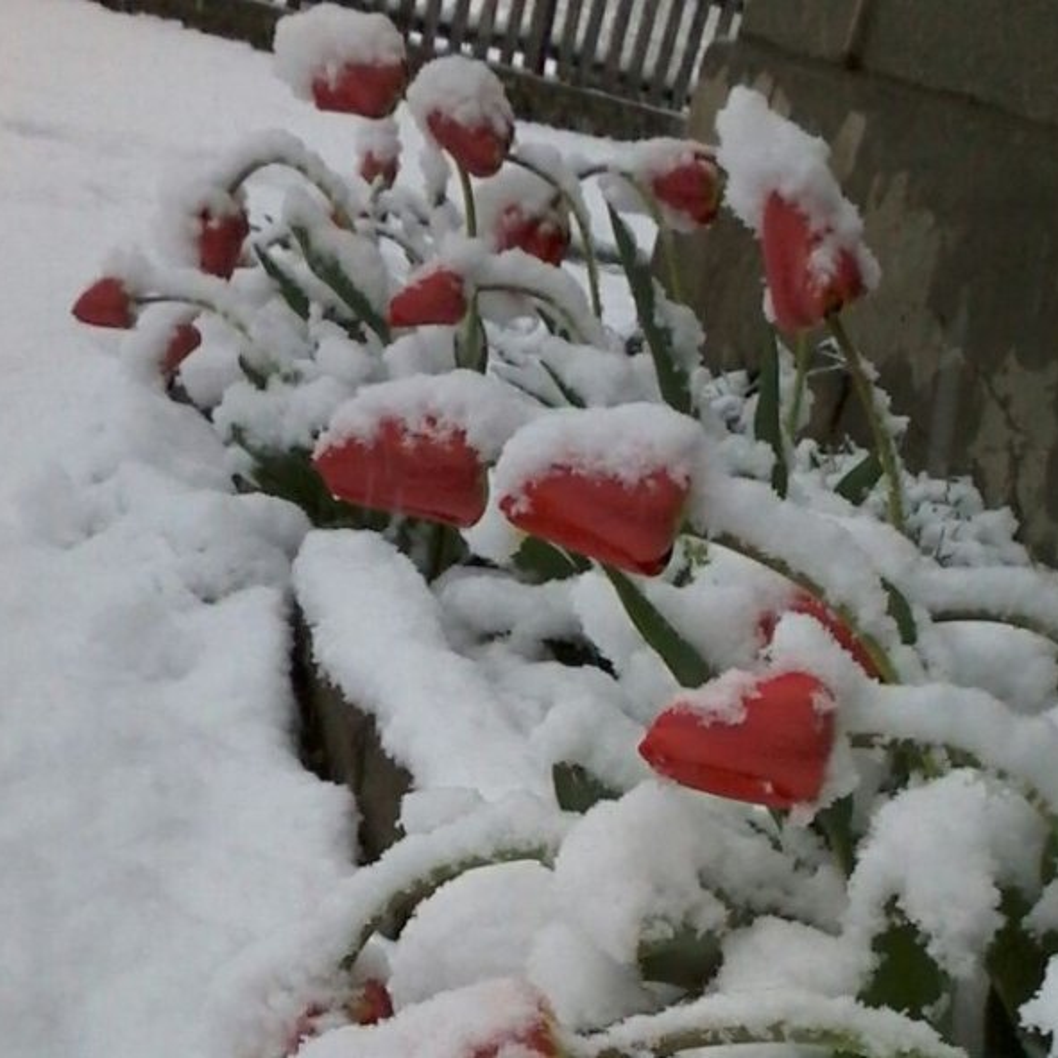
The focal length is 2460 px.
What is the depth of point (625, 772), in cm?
88.3
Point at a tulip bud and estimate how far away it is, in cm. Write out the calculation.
Location: (749, 740)
Endpoints: (639, 747), (833, 733)
Size in the image = √((833 - 639)² + (747 - 733)²) = 195 px
Actual size ≈ 5.5 cm
Distance = focal length × actual size / size in the image = 2460 × 5.5 / 195 = 69.4 cm
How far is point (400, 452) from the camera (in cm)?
79.6
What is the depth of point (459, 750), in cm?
106.8
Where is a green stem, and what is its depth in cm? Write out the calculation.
Location: (872, 421)
Endpoints: (836, 314), (904, 532)
Size in the image = √((904 - 836)² + (532 - 314)²) = 228 px
Actual size ≈ 9.9 cm
Distance = focal length × actual size / size in the image = 2460 × 9.9 / 228 = 106.8 cm
